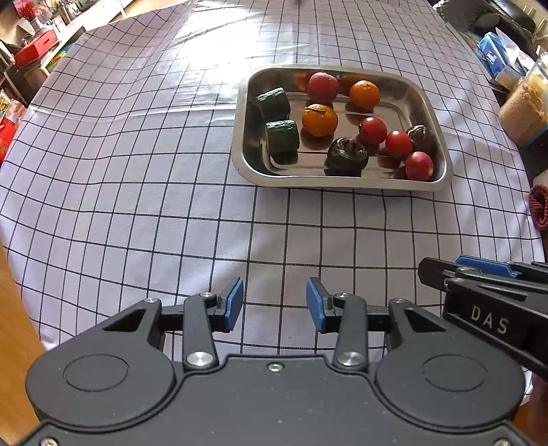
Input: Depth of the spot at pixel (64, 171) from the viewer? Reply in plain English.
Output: The camera is 0.283 m from the spot at pixel (64, 171).
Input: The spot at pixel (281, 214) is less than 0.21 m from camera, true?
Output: no
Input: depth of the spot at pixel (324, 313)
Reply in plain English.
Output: Its depth is about 0.100 m.
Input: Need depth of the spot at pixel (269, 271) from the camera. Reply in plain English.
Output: 0.248 m from the camera.
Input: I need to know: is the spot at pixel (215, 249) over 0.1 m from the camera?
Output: yes
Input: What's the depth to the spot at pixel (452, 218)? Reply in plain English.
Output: Depth: 0.263 m.
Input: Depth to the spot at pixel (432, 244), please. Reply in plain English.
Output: Roughly 0.254 m from the viewpoint.
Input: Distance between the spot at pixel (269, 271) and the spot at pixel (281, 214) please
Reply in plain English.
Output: Around 0.060 m.
